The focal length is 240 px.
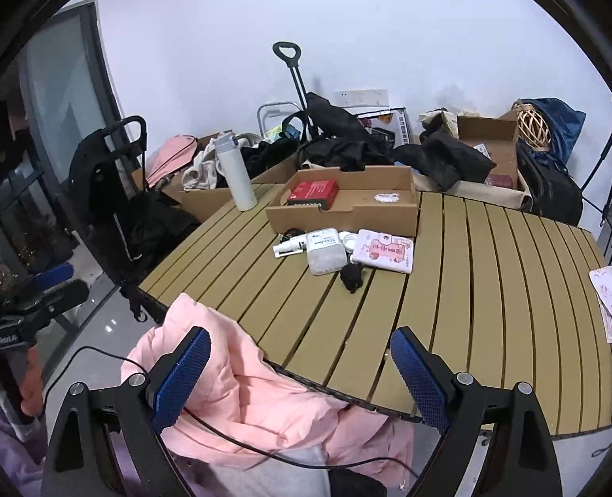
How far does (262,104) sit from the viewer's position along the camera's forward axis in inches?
46.64

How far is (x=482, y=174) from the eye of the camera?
0.49 m

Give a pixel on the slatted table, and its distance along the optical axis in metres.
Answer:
(483, 293), 0.311 metres

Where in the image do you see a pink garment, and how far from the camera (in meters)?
[246,392], 0.255 meters

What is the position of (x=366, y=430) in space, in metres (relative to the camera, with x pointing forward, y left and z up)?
(0.253, -0.084, -0.244)

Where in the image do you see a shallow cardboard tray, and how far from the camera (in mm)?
[404, 224], 427 mm

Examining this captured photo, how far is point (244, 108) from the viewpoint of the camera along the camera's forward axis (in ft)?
4.08

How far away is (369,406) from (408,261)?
0.790 ft

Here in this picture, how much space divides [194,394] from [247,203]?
0.54 meters

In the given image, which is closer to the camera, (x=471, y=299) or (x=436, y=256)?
(x=471, y=299)

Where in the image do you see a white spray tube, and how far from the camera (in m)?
(291, 246), 0.475 m

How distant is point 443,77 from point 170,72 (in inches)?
68.08

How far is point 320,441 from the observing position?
221 millimetres

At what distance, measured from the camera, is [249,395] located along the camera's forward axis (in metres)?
0.25

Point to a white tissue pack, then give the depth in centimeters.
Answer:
(326,252), 40.0 centimeters

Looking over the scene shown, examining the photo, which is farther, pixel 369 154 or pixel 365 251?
pixel 369 154

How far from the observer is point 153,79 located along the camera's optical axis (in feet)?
4.06

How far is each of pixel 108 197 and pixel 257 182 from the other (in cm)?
68.7

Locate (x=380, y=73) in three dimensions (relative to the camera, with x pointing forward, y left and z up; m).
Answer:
(0.841, -0.332, 0.783)

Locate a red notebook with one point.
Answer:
(315, 189)

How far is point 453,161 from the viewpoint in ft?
1.72

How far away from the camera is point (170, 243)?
0.88 m

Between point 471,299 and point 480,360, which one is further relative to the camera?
point 471,299
